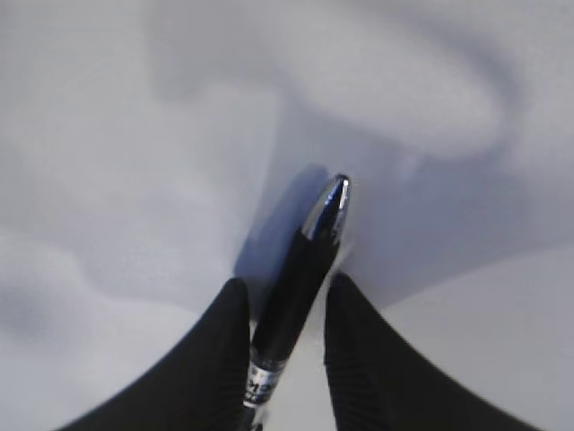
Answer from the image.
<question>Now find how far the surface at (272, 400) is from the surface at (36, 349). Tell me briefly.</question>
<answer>~7.7 cm</answer>
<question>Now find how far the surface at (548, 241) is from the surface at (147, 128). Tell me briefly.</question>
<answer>~9.8 cm</answer>
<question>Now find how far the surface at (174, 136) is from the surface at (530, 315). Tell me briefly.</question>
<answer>~10.0 cm</answer>
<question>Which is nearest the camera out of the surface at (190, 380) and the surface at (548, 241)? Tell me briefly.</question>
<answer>The surface at (190, 380).</answer>
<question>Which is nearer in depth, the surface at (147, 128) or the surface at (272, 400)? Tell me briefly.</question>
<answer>The nearer one is the surface at (147, 128).</answer>
